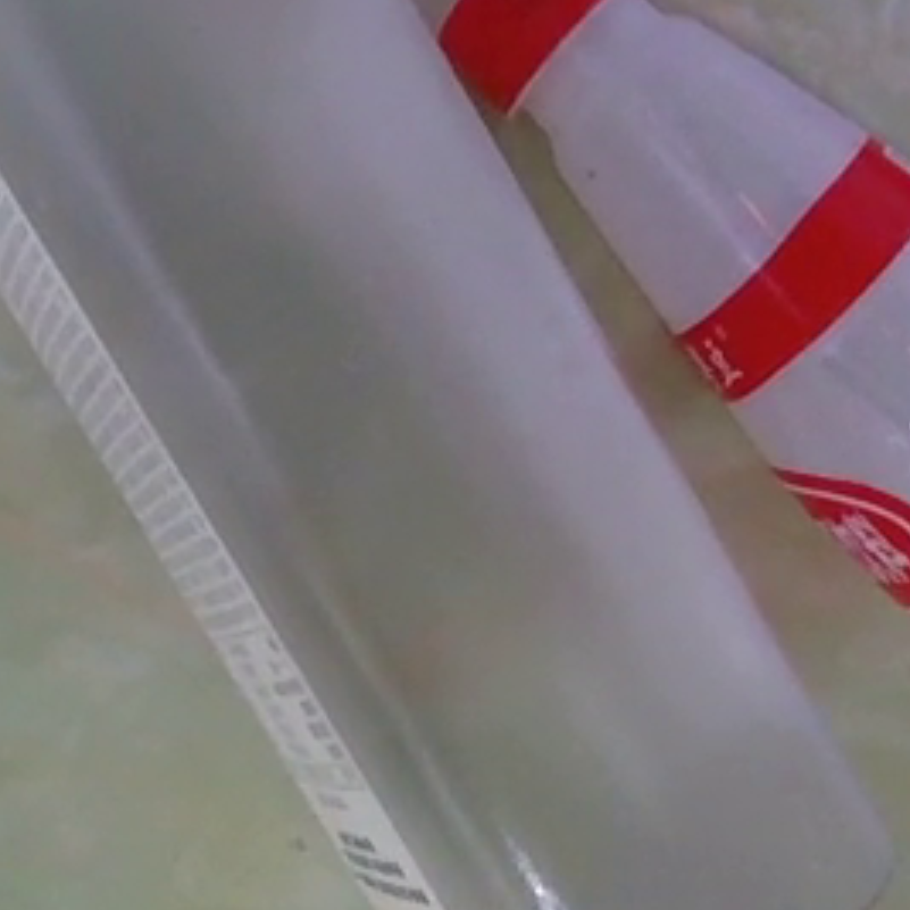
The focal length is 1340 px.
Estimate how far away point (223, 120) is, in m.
0.15
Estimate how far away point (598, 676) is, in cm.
15.9
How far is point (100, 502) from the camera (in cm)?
19.4
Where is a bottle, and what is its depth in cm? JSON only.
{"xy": [230, 189], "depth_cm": 15.3}
